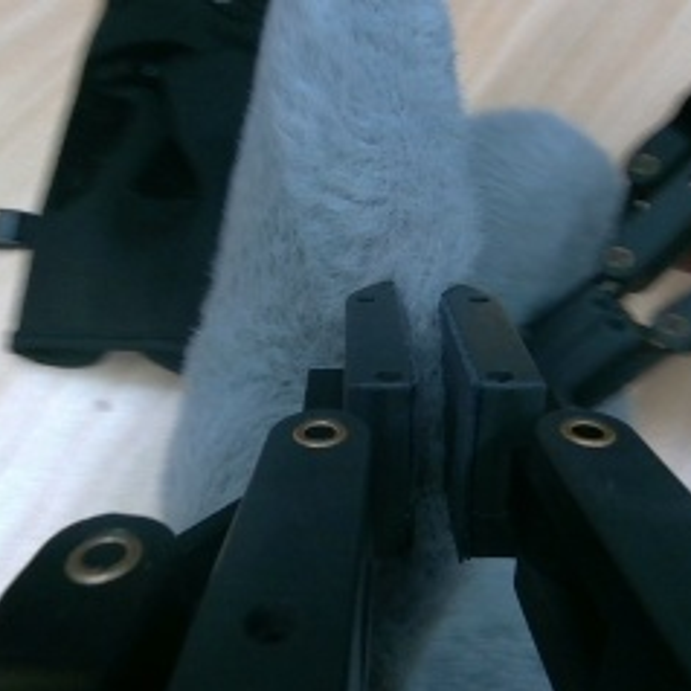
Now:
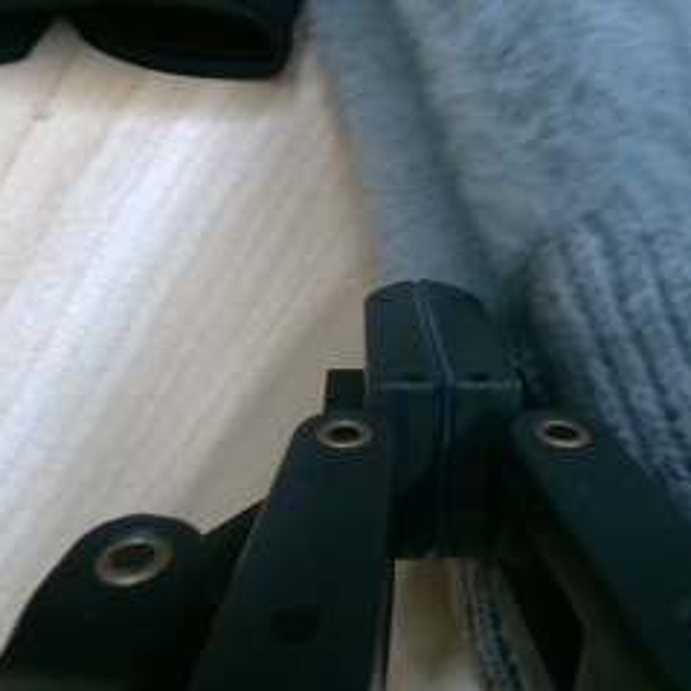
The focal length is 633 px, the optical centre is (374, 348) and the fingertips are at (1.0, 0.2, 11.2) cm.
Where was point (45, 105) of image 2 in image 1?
[109, 397]
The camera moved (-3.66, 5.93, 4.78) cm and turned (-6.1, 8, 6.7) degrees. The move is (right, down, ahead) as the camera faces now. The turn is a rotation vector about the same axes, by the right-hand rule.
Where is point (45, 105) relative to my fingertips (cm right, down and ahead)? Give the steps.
In image 1: (109, 397)
Lens distortion: small
With the camera's turn undone = (109, 397) rotated by (6.1, -8, -6.7) degrees = (4, 369)
Parallax in y = 369 − 105 = 264 px
Pixels from centre = 369 − 348 = 21 px
Depth = (focal length × move down − pixels from centre × move ahead) / parallax = (633 × 5.93 − 21 × 4.78) / 264 = (3753.69 − 100.38) / 264 = 3653.31 / 264 = 13.8 cm
Right of the camera ≈ -7.3 cm
Down from the camera ≈ -5.4 cm
From the fingertips = (right, down, depth) − fingertips = (-7.3, -5.4, 13.8) − (1.0, 0.2, 11.2) = (-8.3, -5.6, 2.6) cm
Between the fingers? no
